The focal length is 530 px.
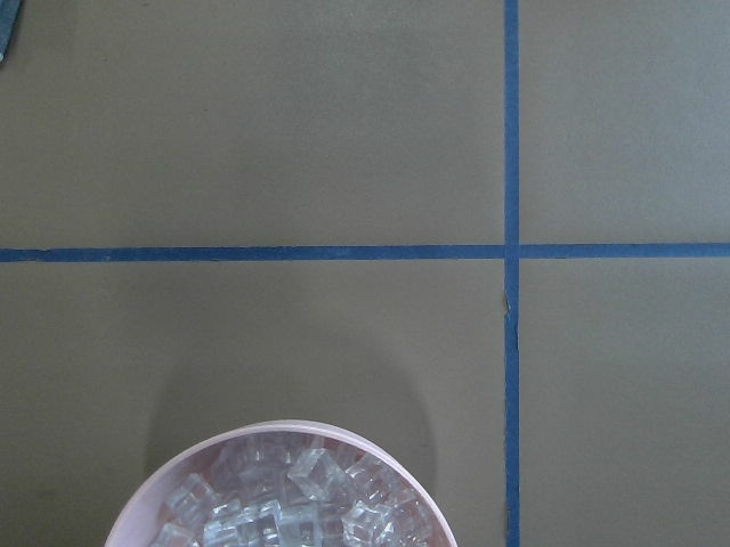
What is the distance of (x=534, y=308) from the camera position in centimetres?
38.0

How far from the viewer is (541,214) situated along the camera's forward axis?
37.9cm

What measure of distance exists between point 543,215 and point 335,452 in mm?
218

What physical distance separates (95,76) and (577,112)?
347 millimetres

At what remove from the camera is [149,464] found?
0.38 m

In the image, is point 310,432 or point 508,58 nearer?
point 310,432

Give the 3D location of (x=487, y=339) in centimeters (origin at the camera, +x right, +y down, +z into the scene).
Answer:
(8.7, 4.8, 37.9)

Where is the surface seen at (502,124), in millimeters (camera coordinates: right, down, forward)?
(98, -106, 378)

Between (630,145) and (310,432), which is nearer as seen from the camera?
(310,432)

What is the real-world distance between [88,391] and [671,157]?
45.1 centimetres

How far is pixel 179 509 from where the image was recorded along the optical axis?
32.9 centimetres

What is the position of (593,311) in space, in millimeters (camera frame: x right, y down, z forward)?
(164, 29, 380)

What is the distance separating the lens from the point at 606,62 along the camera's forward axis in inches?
14.91

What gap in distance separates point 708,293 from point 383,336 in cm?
23.7

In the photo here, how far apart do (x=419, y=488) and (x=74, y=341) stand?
26.4 cm

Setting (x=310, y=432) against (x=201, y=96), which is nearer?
(x=310, y=432)

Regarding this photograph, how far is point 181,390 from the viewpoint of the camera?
1.240 ft

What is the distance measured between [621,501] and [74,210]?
44.6 centimetres

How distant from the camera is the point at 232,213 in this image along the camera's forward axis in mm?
378

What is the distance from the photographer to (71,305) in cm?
37.7

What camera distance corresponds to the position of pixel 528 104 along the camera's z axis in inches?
14.90
